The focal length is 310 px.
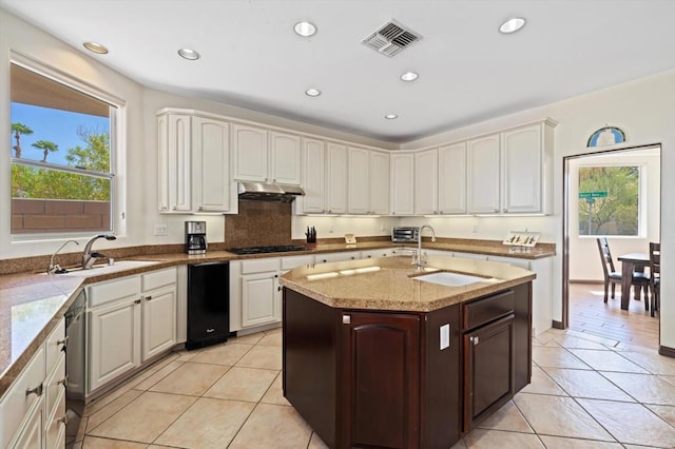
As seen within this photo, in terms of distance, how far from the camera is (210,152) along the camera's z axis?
3.52 metres

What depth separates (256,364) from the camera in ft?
9.52

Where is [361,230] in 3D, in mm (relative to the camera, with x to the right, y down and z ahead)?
(405, 99, 5367)

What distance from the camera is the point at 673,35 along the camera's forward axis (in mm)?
2420

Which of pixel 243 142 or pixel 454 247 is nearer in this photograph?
pixel 243 142

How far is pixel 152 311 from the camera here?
110 inches

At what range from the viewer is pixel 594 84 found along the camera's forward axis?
130 inches

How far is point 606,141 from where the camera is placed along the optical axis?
3416 millimetres

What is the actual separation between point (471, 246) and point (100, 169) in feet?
15.3

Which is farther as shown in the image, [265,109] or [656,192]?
[656,192]

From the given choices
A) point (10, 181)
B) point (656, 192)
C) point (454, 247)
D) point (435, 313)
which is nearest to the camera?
point (435, 313)

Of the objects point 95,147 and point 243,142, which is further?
point 243,142

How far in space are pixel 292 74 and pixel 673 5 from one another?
2836mm

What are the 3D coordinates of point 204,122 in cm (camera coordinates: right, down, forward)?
(-147, -112, 346)

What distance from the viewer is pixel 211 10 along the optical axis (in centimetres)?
213

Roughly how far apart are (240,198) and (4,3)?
2428mm

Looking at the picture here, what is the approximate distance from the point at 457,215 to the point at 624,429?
2.99m

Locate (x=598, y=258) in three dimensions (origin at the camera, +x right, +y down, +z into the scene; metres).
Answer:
(5.10, 0.67, 6.14)

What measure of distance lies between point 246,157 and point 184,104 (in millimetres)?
898

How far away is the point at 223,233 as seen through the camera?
12.8 feet

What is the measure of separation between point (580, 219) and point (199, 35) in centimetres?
731

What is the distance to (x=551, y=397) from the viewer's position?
7.63 feet

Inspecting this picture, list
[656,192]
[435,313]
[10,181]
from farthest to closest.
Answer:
[656,192]
[10,181]
[435,313]
